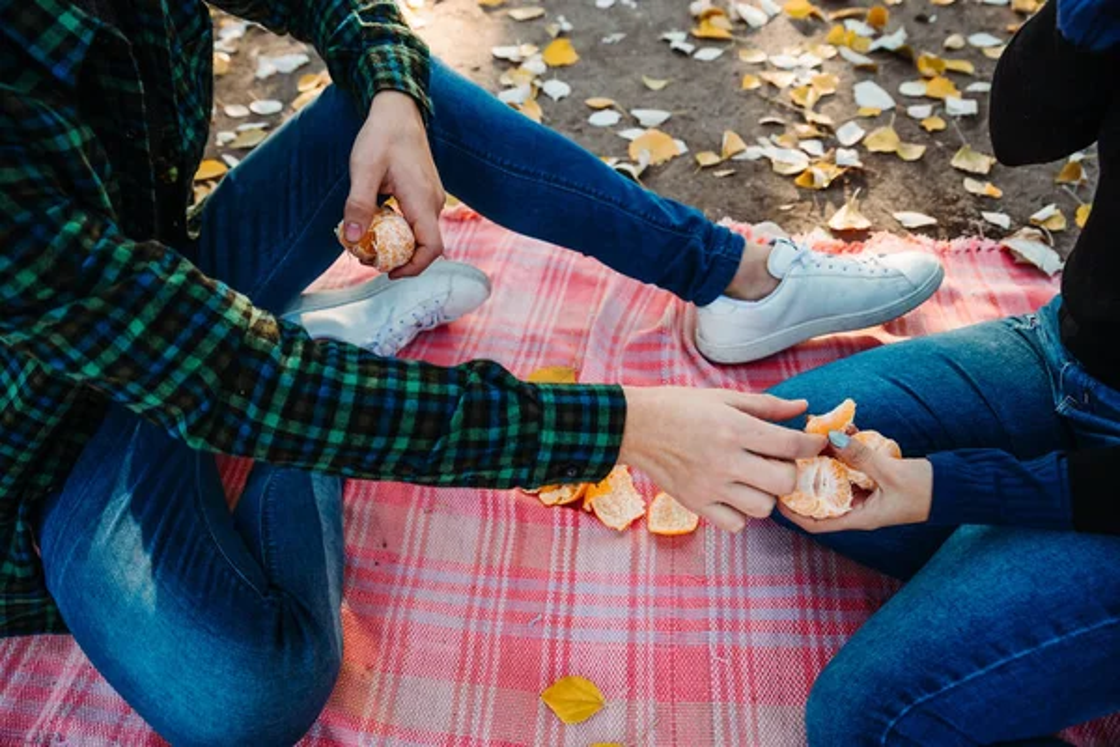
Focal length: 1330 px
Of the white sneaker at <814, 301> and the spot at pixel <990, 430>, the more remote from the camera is the white sneaker at <814, 301>.
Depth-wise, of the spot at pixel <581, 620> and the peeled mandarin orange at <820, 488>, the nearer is the peeled mandarin orange at <820, 488>.
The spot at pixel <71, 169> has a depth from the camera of 1006 mm.
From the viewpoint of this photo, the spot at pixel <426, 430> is 1050 mm away.
